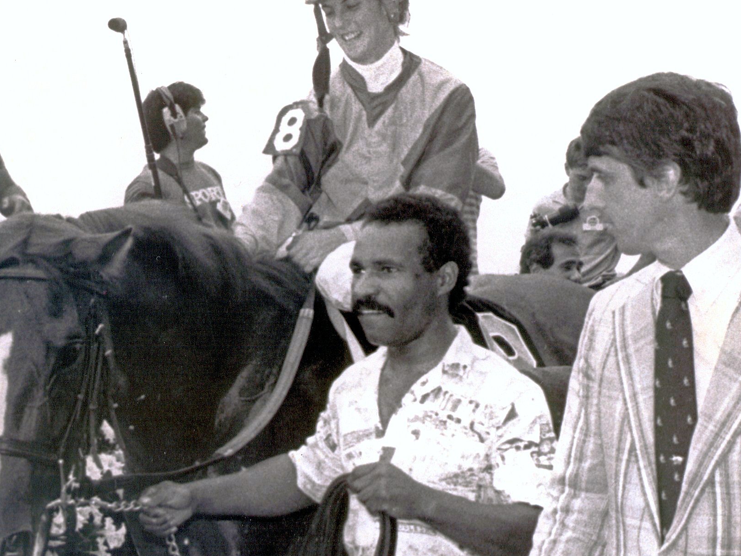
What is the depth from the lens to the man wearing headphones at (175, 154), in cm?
377.3
